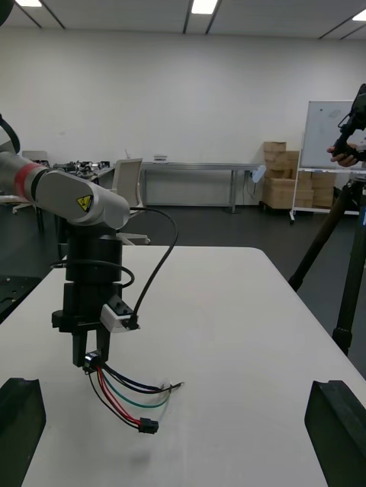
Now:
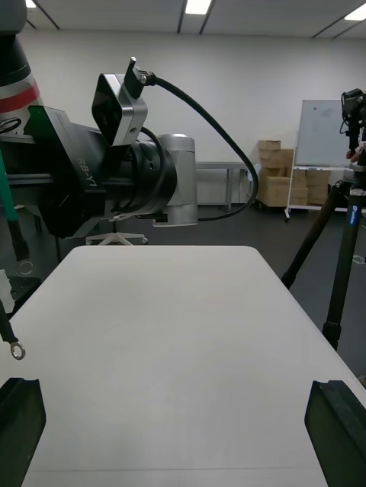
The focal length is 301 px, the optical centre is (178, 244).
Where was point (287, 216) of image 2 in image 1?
[292, 218]
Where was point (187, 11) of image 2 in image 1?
[193, 11]
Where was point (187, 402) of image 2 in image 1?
[190, 417]
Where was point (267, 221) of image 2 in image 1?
[271, 223]
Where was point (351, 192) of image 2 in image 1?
[364, 192]
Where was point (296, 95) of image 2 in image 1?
[303, 96]
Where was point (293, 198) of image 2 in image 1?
[299, 200]
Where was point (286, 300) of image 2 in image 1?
[295, 305]
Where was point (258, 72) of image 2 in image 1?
[264, 73]
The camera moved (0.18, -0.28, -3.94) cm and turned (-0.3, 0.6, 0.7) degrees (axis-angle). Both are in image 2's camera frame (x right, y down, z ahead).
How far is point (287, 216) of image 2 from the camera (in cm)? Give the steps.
Match in image 1: (292, 218)
Lens distortion: small
Corrected for the turn = (292, 218) rotated by (0.3, -0.6, -0.7) degrees = (288, 215)
Parallax in x = 288 - 287 = 1 px, too small to triangulate
Estimated depth: about 471.4 cm
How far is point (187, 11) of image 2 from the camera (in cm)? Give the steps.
Match in image 1: (193, 11)
Lens distortion: too large to triangulate
Estimated depth: about 383.7 cm
